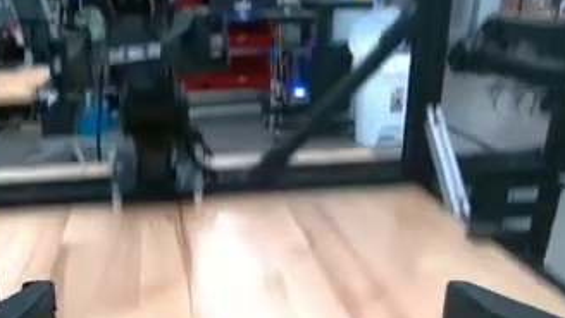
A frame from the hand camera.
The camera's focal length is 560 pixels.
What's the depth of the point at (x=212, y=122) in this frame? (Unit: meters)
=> 4.379 m.
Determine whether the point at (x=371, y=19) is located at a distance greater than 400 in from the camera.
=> No.
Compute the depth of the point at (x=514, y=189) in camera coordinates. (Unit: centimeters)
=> 82.9 cm.
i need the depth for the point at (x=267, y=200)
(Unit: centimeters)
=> 73.8 cm.
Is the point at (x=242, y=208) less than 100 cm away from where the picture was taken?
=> Yes.
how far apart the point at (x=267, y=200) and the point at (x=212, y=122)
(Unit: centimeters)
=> 369.5 cm.
